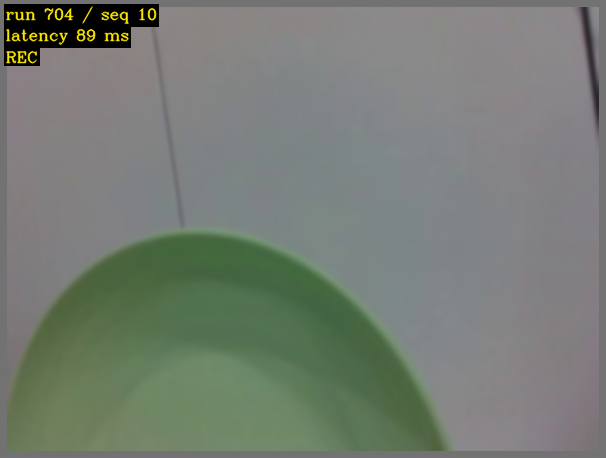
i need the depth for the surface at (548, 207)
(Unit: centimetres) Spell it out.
Thirty-eight centimetres.
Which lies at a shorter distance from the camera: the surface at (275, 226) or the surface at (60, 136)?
The surface at (275, 226).
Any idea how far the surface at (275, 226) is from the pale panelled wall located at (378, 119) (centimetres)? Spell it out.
Twelve centimetres.
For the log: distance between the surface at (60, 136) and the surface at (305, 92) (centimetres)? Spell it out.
Twenty-seven centimetres.
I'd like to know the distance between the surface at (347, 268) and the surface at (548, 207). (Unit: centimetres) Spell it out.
Fifteen centimetres.
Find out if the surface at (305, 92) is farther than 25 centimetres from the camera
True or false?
True.
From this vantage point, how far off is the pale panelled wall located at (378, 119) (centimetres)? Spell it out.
Forty-three centimetres.
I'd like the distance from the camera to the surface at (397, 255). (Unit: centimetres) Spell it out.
Forty-three centimetres.
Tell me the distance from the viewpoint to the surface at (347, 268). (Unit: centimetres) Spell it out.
Forty-four centimetres.
